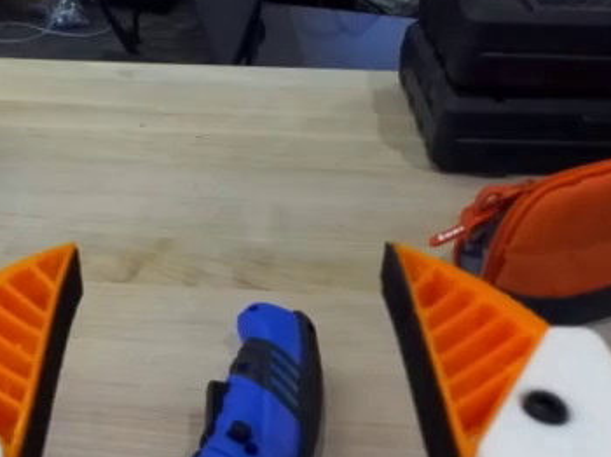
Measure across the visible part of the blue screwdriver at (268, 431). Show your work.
Physical size ≈ 5.3 cm
Edges: (206, 425), (320, 437)
Apparent size = √((320 − 206)² + (437 − 425)²) = 115 px
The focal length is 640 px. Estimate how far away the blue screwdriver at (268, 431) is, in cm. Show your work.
Depth = focal length × physical size ÷ apparent size = 640 × 5.3 ÷ 115 = 29.5 cm
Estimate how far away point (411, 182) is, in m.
0.484
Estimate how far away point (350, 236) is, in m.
0.438
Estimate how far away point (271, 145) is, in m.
0.522
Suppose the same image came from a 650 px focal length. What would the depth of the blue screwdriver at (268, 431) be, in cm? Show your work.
Depth = focal length × physical size ÷ apparent size = 650 × 5.3 ÷ 115 = 30.0 cm
